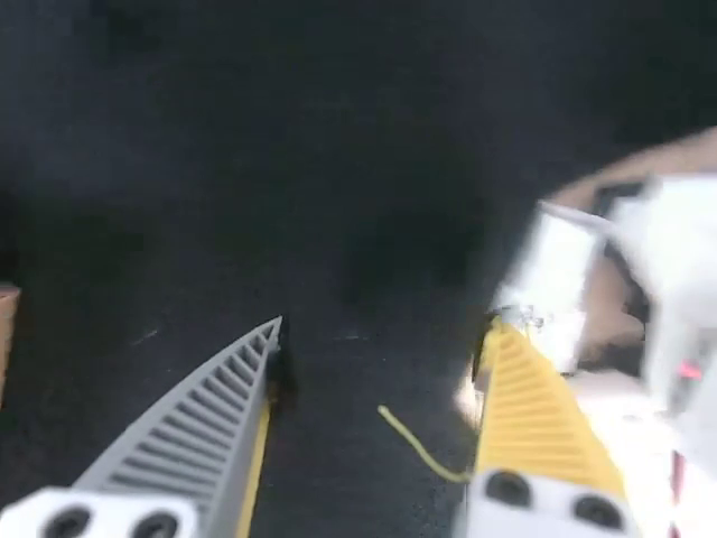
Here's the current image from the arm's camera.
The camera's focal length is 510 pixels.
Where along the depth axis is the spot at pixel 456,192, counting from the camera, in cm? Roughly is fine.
15 centimeters from the camera.
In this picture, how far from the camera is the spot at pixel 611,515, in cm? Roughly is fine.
Roughly 7 centimeters from the viewpoint.
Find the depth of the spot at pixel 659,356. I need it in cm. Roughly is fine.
Its depth is about 13 centimeters.
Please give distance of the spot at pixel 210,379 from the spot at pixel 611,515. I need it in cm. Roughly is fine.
They're about 7 centimeters apart.
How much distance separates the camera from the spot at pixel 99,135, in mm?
The depth is 144 millimeters.
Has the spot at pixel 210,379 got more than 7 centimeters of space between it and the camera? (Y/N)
Y
